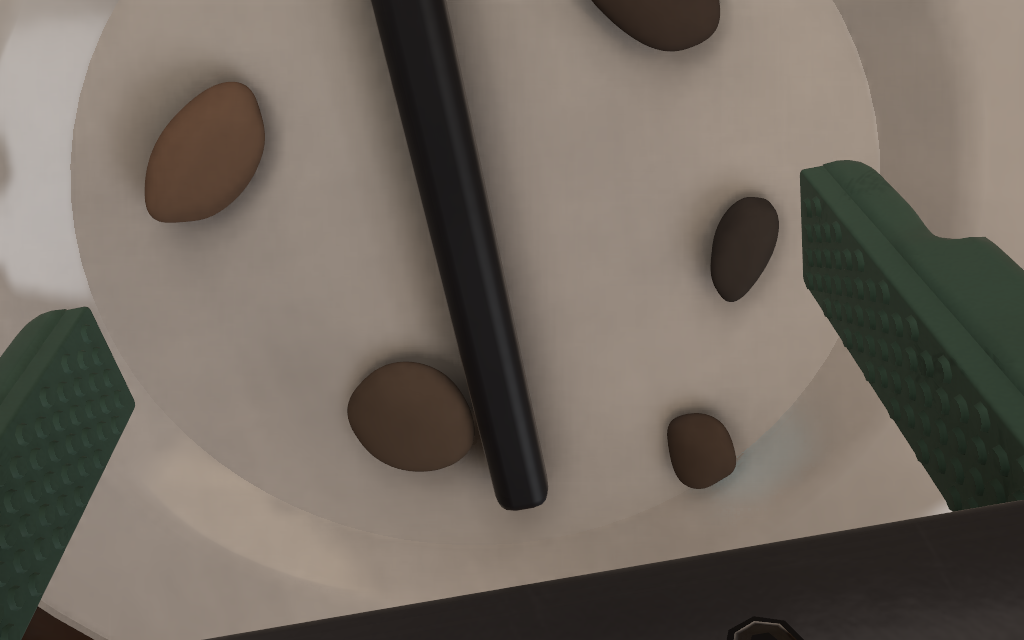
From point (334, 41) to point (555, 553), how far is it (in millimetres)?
129

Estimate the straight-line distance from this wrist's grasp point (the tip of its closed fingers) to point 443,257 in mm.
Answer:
28

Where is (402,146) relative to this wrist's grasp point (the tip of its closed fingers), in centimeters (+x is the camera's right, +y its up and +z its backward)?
(-1.1, 2.8, -2.7)

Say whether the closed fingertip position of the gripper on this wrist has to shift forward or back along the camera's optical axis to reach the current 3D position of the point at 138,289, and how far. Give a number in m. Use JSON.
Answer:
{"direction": "forward", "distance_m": 0.040}

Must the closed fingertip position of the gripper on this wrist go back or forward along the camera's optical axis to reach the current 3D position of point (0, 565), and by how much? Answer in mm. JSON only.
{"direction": "back", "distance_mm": 37}

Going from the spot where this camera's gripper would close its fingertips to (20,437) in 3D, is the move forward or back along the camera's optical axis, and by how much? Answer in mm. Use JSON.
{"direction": "back", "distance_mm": 28}

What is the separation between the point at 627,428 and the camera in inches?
8.50

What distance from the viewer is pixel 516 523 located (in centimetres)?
22.9

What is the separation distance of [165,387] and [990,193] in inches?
6.66

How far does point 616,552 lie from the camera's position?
0.23 metres

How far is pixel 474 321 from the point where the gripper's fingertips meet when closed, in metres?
0.03

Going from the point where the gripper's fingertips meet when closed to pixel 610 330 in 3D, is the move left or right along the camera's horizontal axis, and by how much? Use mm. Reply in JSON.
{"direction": "right", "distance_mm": 31}

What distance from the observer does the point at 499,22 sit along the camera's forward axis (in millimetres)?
169

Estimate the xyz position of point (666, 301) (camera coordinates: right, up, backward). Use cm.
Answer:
(3.2, 0.4, -19.9)

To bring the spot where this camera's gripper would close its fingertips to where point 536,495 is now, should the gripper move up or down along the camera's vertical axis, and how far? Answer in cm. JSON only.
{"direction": "down", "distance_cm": 4.3}

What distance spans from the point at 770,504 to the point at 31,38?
0.576 feet

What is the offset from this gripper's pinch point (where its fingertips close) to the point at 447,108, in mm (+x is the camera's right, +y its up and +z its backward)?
(-1, 32, -12)

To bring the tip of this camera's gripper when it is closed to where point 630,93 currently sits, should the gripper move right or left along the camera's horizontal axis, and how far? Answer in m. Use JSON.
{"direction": "right", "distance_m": 0.032}

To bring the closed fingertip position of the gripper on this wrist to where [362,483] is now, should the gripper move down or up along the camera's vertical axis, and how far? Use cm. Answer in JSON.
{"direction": "down", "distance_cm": 4.2}

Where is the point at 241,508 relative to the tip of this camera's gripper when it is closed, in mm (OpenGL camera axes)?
(-52, -47, -66)
